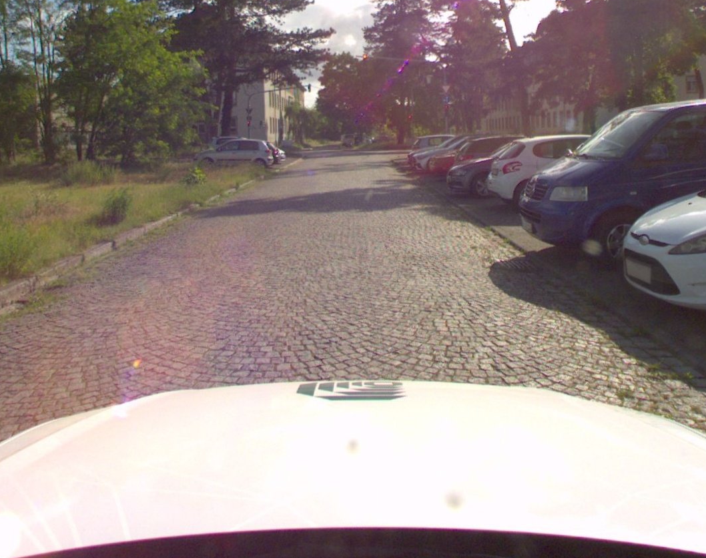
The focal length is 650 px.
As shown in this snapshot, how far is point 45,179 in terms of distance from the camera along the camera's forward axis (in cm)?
2279

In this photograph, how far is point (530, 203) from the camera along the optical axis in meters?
8.20

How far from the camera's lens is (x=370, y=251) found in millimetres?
8654

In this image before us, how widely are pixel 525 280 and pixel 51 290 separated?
17.0 ft

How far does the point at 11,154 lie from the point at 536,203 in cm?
2850

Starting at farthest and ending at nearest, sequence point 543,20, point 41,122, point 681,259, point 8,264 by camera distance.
point 543,20 > point 41,122 > point 8,264 > point 681,259

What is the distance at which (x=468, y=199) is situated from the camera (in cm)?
1551

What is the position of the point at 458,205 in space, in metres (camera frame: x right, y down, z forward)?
(2.34, -1.64, 14.57)

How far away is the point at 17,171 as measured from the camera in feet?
80.0

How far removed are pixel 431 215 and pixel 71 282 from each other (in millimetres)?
6797

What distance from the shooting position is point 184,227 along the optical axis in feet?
38.4

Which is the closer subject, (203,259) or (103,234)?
(203,259)

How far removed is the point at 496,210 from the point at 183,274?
7670 mm

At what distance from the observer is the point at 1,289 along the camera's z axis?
700 cm

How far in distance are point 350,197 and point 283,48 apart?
36.6 m

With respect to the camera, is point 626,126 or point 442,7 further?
point 442,7

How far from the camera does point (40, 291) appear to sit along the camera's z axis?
7.16 meters

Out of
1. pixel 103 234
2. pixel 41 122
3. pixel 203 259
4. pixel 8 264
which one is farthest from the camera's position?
pixel 41 122

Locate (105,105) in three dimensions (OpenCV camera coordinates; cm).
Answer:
(-1067, -728, 2676)

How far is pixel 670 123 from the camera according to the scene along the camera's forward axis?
8.89 m

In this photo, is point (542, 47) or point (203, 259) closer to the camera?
point (203, 259)

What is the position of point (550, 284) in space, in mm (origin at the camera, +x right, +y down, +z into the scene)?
(2143, 26, 7273)

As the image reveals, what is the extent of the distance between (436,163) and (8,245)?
1581 centimetres
